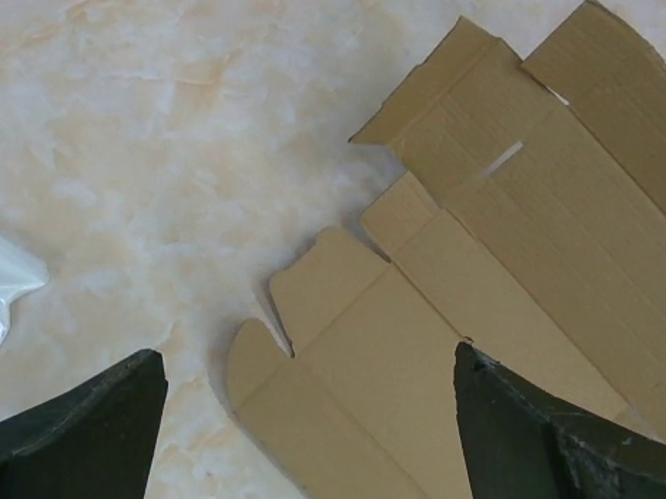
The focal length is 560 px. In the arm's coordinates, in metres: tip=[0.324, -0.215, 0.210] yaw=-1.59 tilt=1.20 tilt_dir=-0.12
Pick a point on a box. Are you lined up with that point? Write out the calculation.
Box: at (548, 232)
Where the gripper would land if lowered vertically: (222, 423)
Error right in the image ~ 0.187 m
Error up in the image ~ 0.114 m
Image right, in the arm's axes = (cos(yaw), sin(yaw)) = (cos(-1.59), sin(-1.59)) = (-0.019, -1.000)
Image up, in the arm's axes = (-sin(yaw), cos(yaw)) = (1.000, -0.019)
Move = error right * image right + error up * image up = 0.187 * (-0.019, -1.000) + 0.114 * (1.000, -0.019) = (0.110, -0.189) m
Target = tip + move = (0.324, -0.215) + (0.110, -0.189) = (0.434, -0.404) m
Length of the move = sqrt(0.110**2 + (-0.189)**2) = 0.219 m
Lined up (within 0.02 m)? 0.219 >= 0.02, so no
